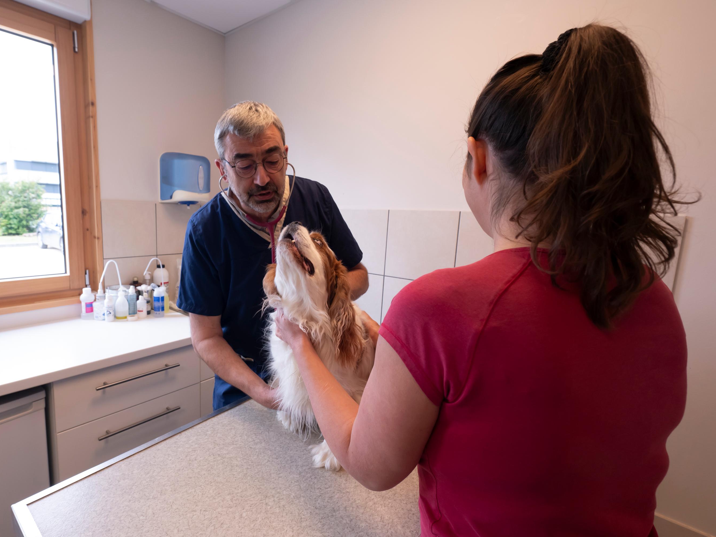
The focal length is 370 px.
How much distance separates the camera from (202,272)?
1.36 meters

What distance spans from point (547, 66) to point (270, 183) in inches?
38.1

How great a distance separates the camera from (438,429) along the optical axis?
0.52 m

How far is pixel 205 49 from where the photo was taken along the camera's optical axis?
2.78 meters

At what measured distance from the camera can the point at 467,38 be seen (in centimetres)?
179

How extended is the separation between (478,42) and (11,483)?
2.81 metres

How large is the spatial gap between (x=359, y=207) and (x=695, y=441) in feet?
6.00

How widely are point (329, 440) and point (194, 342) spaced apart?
935 mm

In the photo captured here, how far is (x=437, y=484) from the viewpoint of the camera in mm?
565

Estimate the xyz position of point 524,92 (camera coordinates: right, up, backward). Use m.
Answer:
(0.22, 0.24, -0.50)

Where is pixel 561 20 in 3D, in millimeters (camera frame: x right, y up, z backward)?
(847, 1032, -1566)

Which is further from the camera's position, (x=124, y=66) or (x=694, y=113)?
(x=124, y=66)

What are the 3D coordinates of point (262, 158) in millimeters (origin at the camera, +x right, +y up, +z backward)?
(-328, 375, -1239)

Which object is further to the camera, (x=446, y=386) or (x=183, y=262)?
(x=183, y=262)

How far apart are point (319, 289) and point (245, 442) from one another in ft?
1.61

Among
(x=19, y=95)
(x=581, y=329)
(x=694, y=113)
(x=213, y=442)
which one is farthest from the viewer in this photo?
(x=19, y=95)

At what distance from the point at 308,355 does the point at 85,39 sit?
8.29 feet

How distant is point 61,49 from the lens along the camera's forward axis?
2.08 metres

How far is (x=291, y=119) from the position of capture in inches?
99.9

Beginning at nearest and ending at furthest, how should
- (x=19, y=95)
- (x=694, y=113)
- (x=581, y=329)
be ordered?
1. (x=581, y=329)
2. (x=694, y=113)
3. (x=19, y=95)

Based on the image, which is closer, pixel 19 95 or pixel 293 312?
pixel 293 312

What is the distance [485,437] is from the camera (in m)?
0.48

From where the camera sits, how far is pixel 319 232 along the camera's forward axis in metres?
1.44
